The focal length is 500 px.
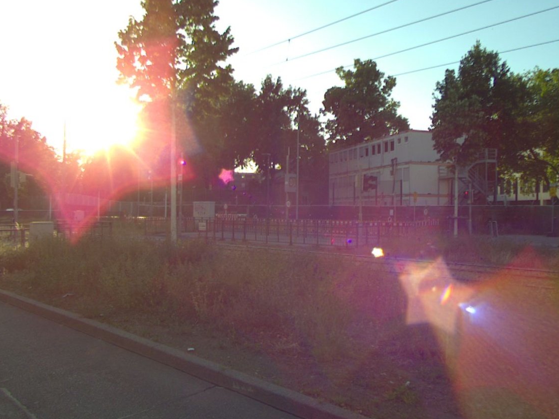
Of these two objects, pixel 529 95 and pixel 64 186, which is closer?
pixel 64 186

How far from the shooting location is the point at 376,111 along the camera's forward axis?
2651 inches

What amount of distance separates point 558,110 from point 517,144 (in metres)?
9.03

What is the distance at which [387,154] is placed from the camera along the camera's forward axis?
1895 inches

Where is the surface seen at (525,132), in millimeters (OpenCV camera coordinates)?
(25639, -7841, 53030)

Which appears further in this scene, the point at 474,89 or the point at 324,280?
the point at 474,89

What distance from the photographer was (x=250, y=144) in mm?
54496

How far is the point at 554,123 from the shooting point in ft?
179

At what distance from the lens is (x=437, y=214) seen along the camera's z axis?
37064 mm

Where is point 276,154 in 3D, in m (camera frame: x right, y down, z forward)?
(-0.33, -5.51, 51.55)

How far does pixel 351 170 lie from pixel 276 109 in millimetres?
10382

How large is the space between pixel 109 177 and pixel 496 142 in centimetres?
3784

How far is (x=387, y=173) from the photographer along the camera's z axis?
157ft

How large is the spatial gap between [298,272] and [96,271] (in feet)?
11.0

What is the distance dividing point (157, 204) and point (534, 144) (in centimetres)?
5179

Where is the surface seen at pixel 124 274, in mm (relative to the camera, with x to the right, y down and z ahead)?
(-2492, 1008, 8002)

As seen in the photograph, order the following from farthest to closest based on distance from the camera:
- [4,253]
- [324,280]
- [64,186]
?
[64,186]
[4,253]
[324,280]

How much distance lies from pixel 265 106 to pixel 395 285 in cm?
4760

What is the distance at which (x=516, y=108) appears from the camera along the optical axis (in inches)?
1992

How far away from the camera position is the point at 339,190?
58.1 metres

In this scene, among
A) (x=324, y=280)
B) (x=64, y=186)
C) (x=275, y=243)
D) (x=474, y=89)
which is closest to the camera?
(x=324, y=280)

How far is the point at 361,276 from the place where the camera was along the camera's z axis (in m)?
9.22

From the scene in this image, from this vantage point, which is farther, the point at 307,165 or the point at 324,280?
the point at 307,165
